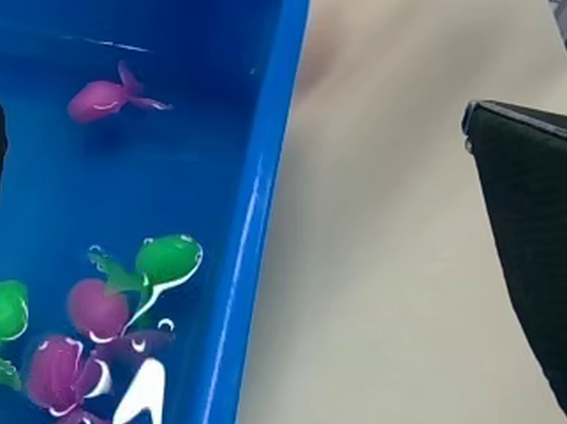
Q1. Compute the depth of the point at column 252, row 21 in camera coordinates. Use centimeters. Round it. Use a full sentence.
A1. The z-distance from the camera to the point at column 252, row 21 is 28 centimeters.

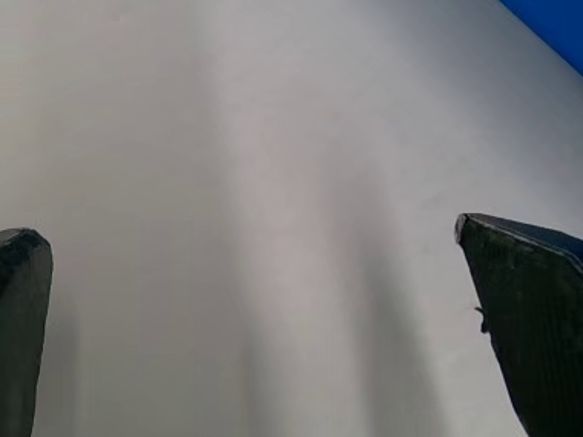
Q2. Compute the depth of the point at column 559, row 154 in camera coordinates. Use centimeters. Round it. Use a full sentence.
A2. The z-distance from the camera to the point at column 559, row 154 is 16 centimeters.

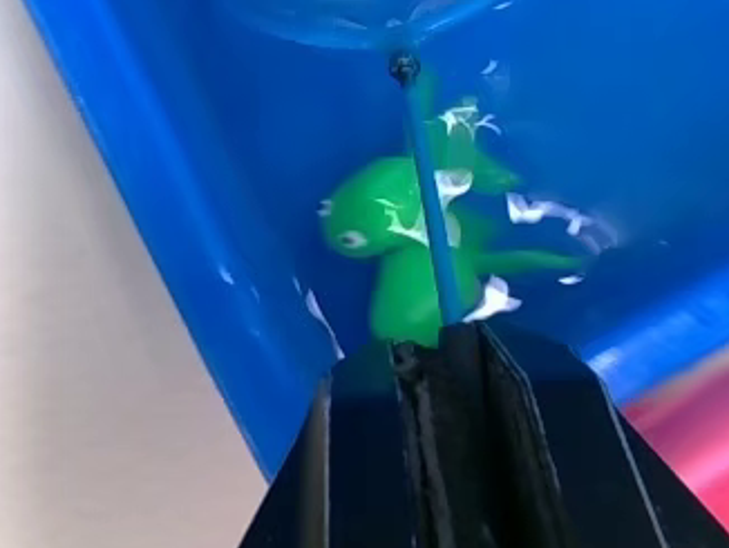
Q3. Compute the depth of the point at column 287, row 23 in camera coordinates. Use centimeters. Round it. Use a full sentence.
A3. The z-distance from the camera to the point at column 287, row 23 is 17 centimeters.

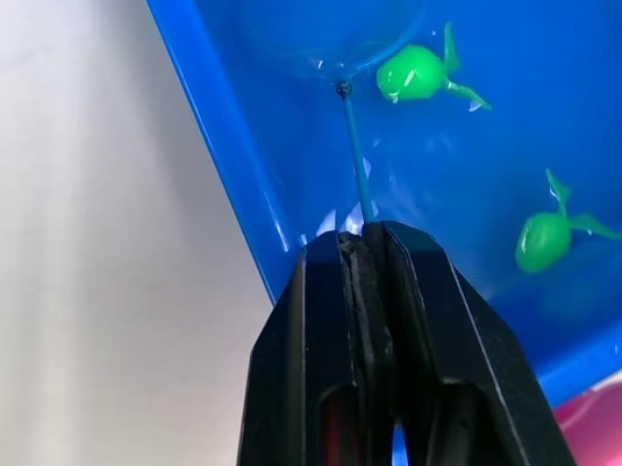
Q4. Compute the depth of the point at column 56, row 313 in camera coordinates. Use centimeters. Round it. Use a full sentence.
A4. The z-distance from the camera to the point at column 56, row 313 is 16 centimeters.

